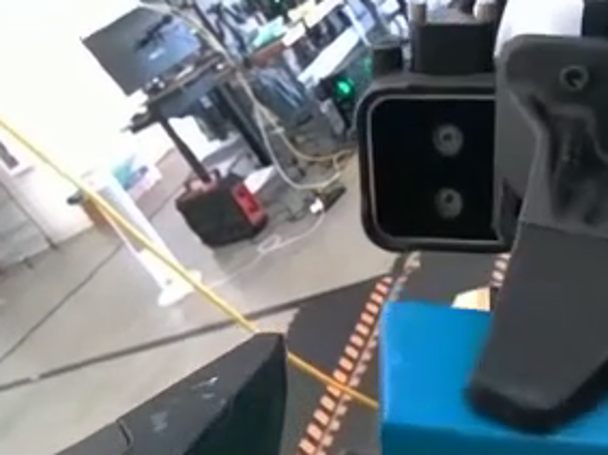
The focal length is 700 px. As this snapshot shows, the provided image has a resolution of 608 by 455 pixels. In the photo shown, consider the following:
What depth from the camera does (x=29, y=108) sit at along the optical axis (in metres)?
4.683

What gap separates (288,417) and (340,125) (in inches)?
111.08

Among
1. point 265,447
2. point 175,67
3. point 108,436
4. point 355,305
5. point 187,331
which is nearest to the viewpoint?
point 108,436

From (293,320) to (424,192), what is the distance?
2.954 meters

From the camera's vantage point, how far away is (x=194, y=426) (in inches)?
2.97

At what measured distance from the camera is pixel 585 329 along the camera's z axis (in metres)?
0.092

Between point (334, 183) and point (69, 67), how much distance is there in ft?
6.168

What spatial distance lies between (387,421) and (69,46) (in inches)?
197.59

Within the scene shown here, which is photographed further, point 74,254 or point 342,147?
point 74,254

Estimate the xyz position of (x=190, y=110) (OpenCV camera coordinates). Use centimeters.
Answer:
(-69.5, -73.0, 454.2)

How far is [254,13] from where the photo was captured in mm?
4820

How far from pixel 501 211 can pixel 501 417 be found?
0.326 ft

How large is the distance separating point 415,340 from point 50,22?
5.061 metres

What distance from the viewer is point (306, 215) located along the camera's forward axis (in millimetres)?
4215

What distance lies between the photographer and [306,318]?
3.045m

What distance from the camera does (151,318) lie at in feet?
13.571

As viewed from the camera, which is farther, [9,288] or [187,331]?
[9,288]

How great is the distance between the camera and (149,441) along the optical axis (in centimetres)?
7.2

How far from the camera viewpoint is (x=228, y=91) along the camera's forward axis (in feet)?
15.124

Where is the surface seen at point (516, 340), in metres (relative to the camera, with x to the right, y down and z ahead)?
(0.030, 0.016, 0.094)

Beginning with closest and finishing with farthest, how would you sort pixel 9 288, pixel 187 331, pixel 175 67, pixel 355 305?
1. pixel 355 305
2. pixel 187 331
3. pixel 175 67
4. pixel 9 288

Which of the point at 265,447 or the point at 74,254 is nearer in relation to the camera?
the point at 265,447

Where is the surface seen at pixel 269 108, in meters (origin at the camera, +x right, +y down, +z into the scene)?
(-0.209, -0.782, 4.706)
